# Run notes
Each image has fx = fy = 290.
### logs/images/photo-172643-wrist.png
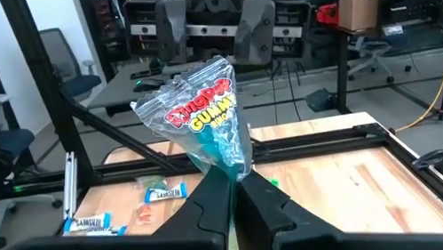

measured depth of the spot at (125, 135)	67 cm.
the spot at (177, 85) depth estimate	11 cm.
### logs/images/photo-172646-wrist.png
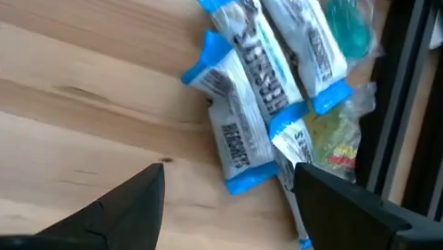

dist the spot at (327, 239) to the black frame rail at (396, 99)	14 cm.
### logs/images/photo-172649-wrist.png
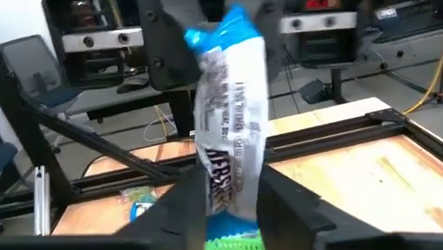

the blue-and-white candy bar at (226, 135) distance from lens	10 cm.
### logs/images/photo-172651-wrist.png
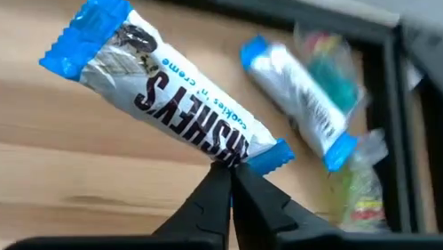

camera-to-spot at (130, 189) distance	15 cm.
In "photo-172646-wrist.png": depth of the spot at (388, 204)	7 cm.
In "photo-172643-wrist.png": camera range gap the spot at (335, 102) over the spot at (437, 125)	51 cm.
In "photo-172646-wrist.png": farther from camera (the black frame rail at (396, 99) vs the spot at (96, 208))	The black frame rail at (396, 99).
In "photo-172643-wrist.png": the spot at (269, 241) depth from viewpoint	6 cm.
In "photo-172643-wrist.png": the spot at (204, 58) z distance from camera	31 cm.
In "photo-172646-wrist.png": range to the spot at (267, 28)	16 cm.
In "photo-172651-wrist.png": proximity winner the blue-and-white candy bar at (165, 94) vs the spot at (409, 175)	The blue-and-white candy bar at (165, 94).
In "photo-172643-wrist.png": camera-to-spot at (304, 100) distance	299 cm.
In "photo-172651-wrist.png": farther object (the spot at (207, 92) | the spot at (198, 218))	The spot at (207, 92).
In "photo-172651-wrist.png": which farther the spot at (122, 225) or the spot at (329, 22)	The spot at (329, 22).
